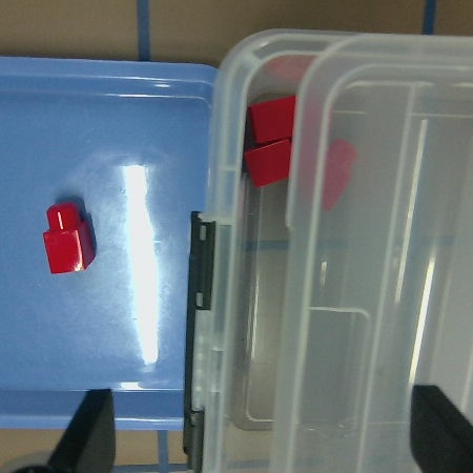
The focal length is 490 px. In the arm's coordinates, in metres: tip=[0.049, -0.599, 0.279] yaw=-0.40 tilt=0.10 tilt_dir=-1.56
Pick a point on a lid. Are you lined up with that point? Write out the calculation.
Lid: at (21, 136)
Going straight down, the gripper lands at: (236, 281)
Gap right in the image ≈ -0.172 m
Gap up in the image ≈ 0.080 m
Image right, in the arm's axes = (cos(yaw), sin(yaw)) = (cos(-0.40), sin(-0.40)) = (0.921, -0.389)
Image up, in the arm's axes = (-sin(yaw), cos(yaw)) = (0.389, 0.921)
Move = gap right * image right + gap up * image up = -0.172 * (0.921, -0.389) + 0.080 * (0.389, 0.921) = (-0.127, 0.141) m
Target = tip + move = (0.049, -0.599) + (-0.127, 0.141) = (-0.078, -0.458) m
Distance to move = sqrt((-0.127)^2 + 0.141^2) = 0.190 m
Lined up (within 0.02 m)? 0.190 >= 0.02, so no
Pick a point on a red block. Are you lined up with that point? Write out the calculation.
Red block: at (69, 251)
Going straight down, the gripper lands at: (236, 281)
Gap right in the image ≈ -0.131 m
Gap up in the image ≈ -0.015 m, ignoring height (the point only appears above the landing spot because of the viewpoint)
Image right, in the arm's axes = (cos(yaw), sin(yaw)) = (cos(-0.40), sin(-0.40)) = (0.921, -0.389)
Image up, in the arm's axes = (-sin(yaw), cos(yaw)) = (0.389, 0.921)
Move = gap right * image right + gap up * image up = -0.131 * (0.921, -0.389) + (-0.015) * (0.389, 0.921) = (-0.126, 0.037) m
Target = tip + move = (0.049, -0.599) + (-0.126, 0.037) = (-0.077, -0.562) m
Distance to move = sqrt((-0.126)^2 + 0.037^2) = 0.131 m
Lined up (within 0.02 m)? 0.131 >= 0.02, so no
